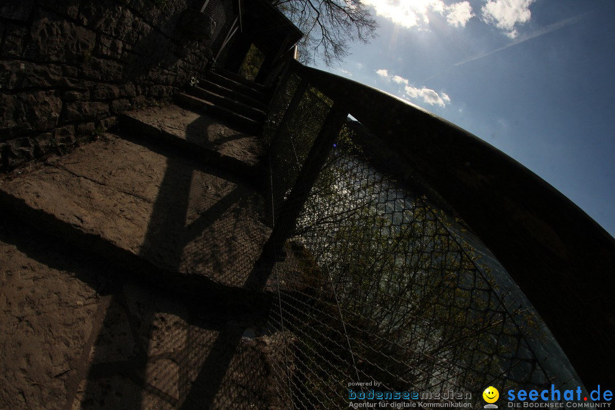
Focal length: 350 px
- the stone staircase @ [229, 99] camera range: 426.5 centimeters
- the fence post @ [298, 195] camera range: 197.1 centimeters
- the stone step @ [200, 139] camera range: 297.5 centimeters
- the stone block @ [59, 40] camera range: 187.6 centimeters
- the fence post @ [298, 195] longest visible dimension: 109.7 centimeters
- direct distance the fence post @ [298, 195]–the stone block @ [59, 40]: 150.6 centimeters
